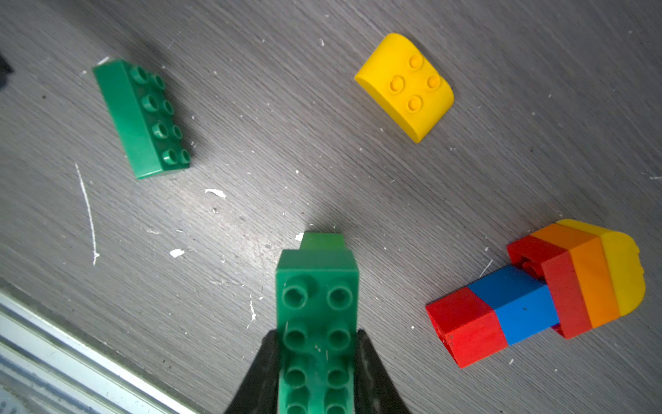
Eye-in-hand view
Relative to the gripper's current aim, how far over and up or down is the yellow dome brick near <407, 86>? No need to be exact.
Translate 5 cm to the right and 9 cm up.
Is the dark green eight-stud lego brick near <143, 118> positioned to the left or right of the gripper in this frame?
Left for the dark green eight-stud lego brick near <143, 118>.
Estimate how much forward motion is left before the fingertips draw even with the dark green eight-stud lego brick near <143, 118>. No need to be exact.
Close to 8 cm.
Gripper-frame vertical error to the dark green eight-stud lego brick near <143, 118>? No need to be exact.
The gripper's vertical error to the dark green eight-stud lego brick near <143, 118>, expressed in its own frame, is 7 cm up.
